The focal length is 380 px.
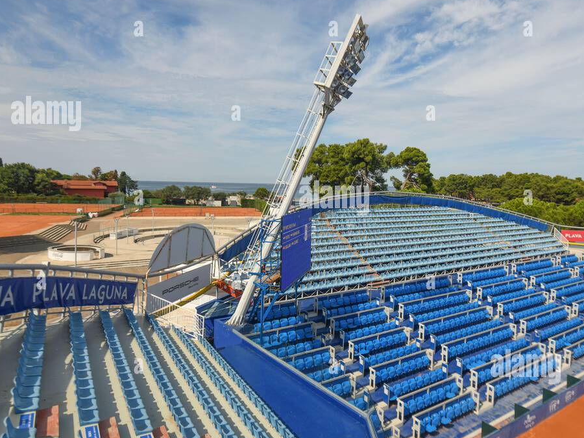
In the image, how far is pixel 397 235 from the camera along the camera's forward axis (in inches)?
1044

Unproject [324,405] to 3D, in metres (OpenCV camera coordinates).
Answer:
(0.91, 5.06, 10.06)

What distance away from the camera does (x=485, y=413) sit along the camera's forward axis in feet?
41.7

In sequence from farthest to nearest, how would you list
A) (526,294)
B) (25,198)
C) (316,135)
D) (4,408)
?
(25,198) → (526,294) → (316,135) → (4,408)

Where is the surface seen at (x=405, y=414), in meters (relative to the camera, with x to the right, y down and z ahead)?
(3.87, 6.63, 12.23)

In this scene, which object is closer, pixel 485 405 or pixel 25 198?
pixel 485 405

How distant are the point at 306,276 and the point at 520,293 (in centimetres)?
1380

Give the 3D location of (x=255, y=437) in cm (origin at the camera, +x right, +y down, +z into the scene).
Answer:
(-89, 554, 958)

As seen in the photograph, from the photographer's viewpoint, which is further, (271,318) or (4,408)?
(271,318)

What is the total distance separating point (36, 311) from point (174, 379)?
806cm

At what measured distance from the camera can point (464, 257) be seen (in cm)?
2499

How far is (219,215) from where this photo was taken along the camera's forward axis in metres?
75.1

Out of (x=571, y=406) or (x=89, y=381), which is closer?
(x=89, y=381)

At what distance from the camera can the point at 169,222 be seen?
66.0 m

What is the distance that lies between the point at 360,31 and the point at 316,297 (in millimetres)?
11375

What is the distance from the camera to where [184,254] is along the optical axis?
2117cm

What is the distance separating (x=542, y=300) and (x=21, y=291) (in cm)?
2538

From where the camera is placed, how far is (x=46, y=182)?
268 ft

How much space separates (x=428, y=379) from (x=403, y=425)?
2566 millimetres

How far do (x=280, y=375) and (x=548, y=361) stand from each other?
12522 millimetres

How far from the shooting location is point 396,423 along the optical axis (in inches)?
468

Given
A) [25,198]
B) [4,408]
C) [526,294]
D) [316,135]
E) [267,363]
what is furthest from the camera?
[25,198]

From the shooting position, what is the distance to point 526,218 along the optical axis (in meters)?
35.2
